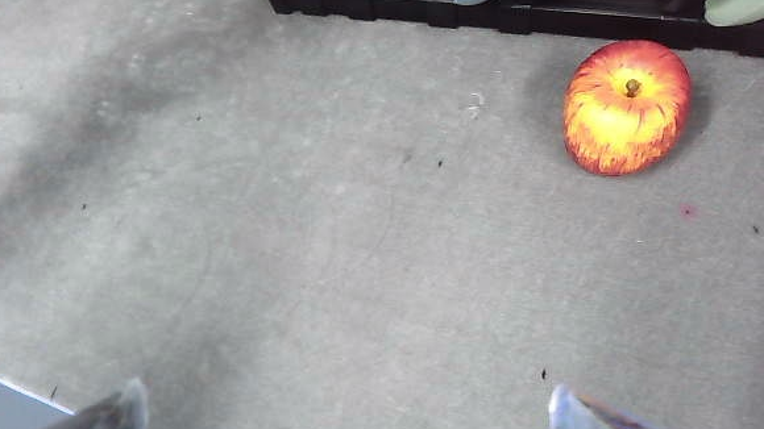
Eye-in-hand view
Are the gripper fingertips closer than 46cm to the apple at pixel <627, 95>?

Yes.

